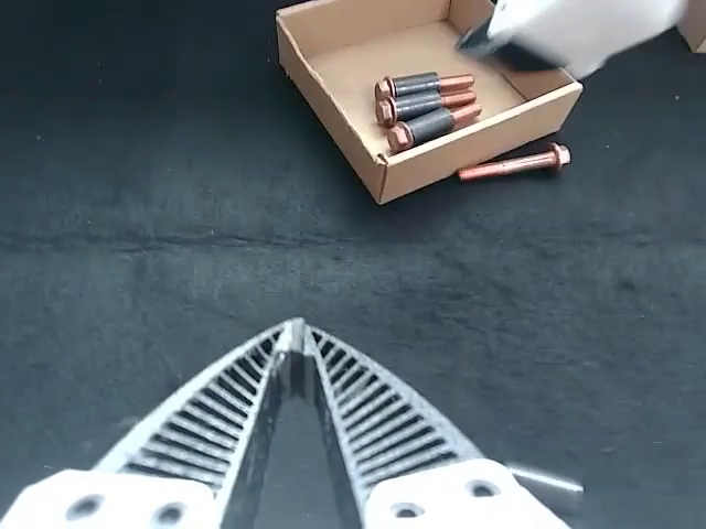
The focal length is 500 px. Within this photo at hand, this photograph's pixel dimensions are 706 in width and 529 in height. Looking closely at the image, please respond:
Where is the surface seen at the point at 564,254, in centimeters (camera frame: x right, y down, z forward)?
(13.4, -0.1, 30.3)

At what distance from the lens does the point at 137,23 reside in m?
0.353

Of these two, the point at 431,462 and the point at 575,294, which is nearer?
the point at 431,462

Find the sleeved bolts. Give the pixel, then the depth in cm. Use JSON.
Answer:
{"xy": [425, 105], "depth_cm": 31.6}

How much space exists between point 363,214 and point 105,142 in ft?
0.513

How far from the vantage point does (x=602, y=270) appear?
30.1cm

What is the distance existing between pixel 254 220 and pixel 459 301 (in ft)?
0.403

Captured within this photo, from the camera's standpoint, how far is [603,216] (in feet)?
1.055

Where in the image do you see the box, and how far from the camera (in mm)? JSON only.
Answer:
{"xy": [332, 56], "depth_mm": 348}

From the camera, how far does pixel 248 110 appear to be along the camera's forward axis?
0.323 m

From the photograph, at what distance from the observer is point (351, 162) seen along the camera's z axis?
30.3 cm

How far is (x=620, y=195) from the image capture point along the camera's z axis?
332 mm

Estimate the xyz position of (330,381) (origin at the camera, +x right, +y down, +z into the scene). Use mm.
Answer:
(-3, 27, 108)

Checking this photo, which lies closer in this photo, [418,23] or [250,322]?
[250,322]

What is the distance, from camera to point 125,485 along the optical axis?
7.6cm

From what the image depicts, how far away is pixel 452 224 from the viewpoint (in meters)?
0.302

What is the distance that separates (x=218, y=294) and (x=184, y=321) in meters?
0.021

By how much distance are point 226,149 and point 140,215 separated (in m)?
0.066
